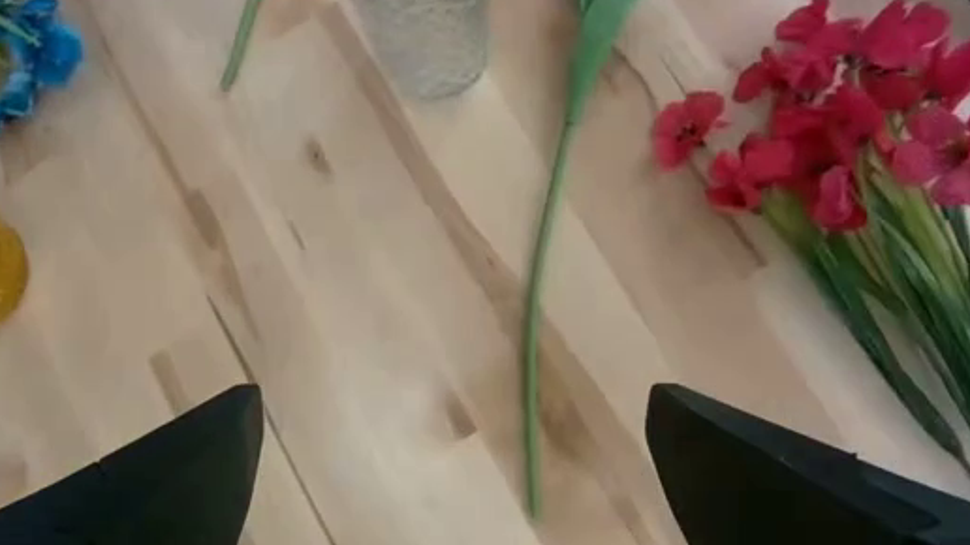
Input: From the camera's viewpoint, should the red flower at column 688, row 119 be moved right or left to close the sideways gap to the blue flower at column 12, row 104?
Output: left
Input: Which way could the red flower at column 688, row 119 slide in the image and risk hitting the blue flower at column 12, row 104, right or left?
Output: left
